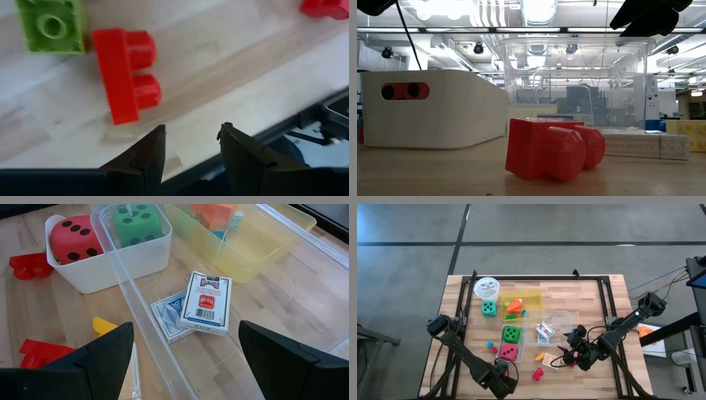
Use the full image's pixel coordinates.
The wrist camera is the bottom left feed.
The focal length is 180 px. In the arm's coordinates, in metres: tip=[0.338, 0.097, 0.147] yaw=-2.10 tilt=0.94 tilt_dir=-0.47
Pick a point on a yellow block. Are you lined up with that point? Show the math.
Yellow block: pixel (105, 324)
Where the gripper would land, going straight down: (190, 378)
Offset right in the picture ≈ -0.118 m
Offset up in the picture ≈ 0.065 m
Picture right, in the arm's axes = (cos(yaw), sin(yaw)) = (cos(-2.10), sin(-2.10)) = (-0.505, -0.863)
Picture up, in the arm's axes = (-sin(yaw), cos(yaw)) = (0.863, -0.505)
Move = offset right × picture right + offset up × picture up = -0.118 × (-0.505, -0.863) + 0.065 × (0.863, -0.505) = (0.116, 0.069) m
Goal = tip + move = (0.338, 0.097) + (0.116, 0.069) = (0.454, 0.166) m
Distance to move = √(0.116² + 0.069²) = 0.135 m
Lined up (within 0.02 m)? 0.135 ≥ 0.02, so no
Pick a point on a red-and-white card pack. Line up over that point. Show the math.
Red-and-white card pack: pixel (206, 303)
Where the gripper would land, going straight down: (190, 378)
Offset right in the picture ≈ 0.027 m
Offset up in the picture ≈ 0.095 m
Picture right, in the arm's axes = (cos(yaw), sin(yaw)) = (cos(-2.10), sin(-2.10)) = (-0.505, -0.863)
Picture up, in the arm's axes = (-sin(yaw), cos(yaw)) = (0.863, -0.505)
Move = offset right × picture right + offset up × picture up = 0.027 × (-0.505, -0.863) + 0.095 × (0.863, -0.505) = (0.068, -0.071) m
Goal = tip + move = (0.338, 0.097) + (0.068, -0.071) = (0.406, 0.026) m
Distance to move = √(0.068² + (-0.071)²) = 0.098 m
Lined up before the move (within 0.02 m)? 0.098 ≥ 0.02, so no
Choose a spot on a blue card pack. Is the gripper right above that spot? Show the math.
Blue card pack: pixel (168, 313)
Where the gripper would land, going straight down: (190, 378)
Offset right in the picture ≈ -0.031 m
Offset up in the picture ≈ 0.090 m
Picture right, in the arm's axes = (cos(yaw), sin(yaw)) = (cos(-2.10), sin(-2.10)) = (-0.505, -0.863)
Picture up, in the arm's axes = (-sin(yaw), cos(yaw)) = (0.863, -0.505)
Move = offset right × picture right + offset up × picture up = -0.031 × (-0.505, -0.863) + 0.090 × (0.863, -0.505) = (0.093, -0.019) m
Goal = tip + move = (0.338, 0.097) + (0.093, -0.019) = (0.431, 0.078) m
Distance to move = √(0.093² + (-0.019)²) = 0.095 m
Lined up (within 0.02 m)? 0.095 ≥ 0.02, so no
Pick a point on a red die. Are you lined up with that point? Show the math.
Red die: pixel (72, 237)
Where the gripper would land, going straight down: (190, 378)
Offset right in the picture ≈ -0.176 m
Offset up in the picture ≈ 0.189 m
Picture right, in the arm's axes = (cos(yaw), sin(yaw)) = (cos(-2.10), sin(-2.10)) = (-0.505, -0.863)
Picture up, in the arm's axes = (-sin(yaw), cos(yaw)) = (0.863, -0.505)
Move = offset right × picture right + offset up × picture up = -0.176 × (-0.505, -0.863) + 0.189 × (0.863, -0.505) = (0.252, 0.056) m
Goal = tip + move = (0.338, 0.097) + (0.252, 0.056) = (0.590, 0.153) m
Distance to move = √(0.252² + 0.056²) = 0.258 m
Lined up (within 0.02 m)? 0.258 ≥ 0.02, so no
